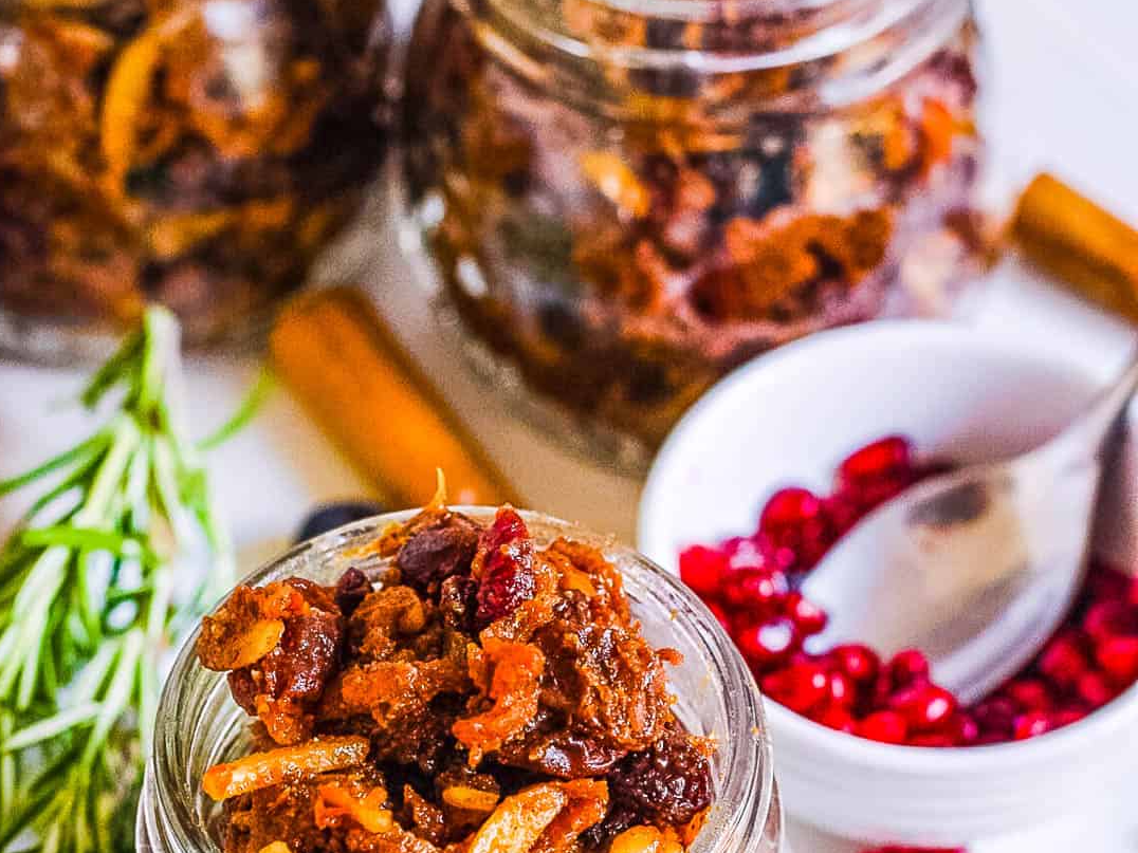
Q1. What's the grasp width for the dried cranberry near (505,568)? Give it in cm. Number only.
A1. 0.6

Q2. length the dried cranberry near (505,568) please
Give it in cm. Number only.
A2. 1.2

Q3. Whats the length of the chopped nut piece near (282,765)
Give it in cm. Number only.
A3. 1.7

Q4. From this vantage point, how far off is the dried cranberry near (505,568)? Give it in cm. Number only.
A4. 34.1

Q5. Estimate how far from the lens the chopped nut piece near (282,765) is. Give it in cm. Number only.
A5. 33.8

